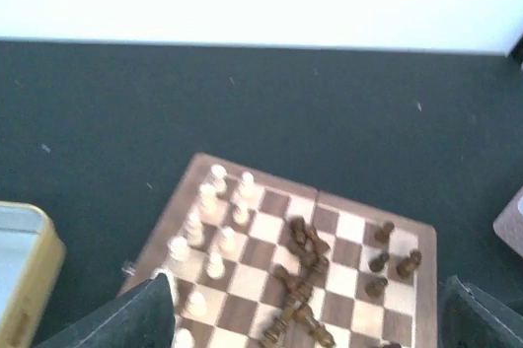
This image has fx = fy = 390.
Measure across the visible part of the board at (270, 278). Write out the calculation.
Physical size ≈ 30.0 cm
Endpoints: (127, 278), (435, 278)
Size in the image = 435 - 127 = 308 px
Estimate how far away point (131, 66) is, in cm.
53.3
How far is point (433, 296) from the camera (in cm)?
39.2
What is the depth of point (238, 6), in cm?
59.0
